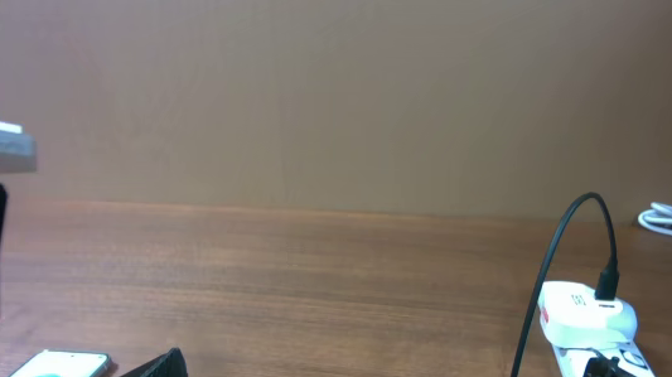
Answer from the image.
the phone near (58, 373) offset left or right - left by 0.27 metres
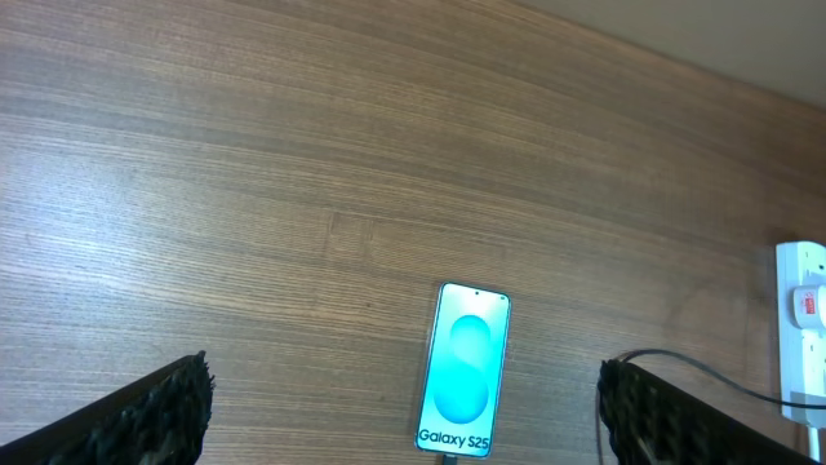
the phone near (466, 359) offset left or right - right by 0.05 metres
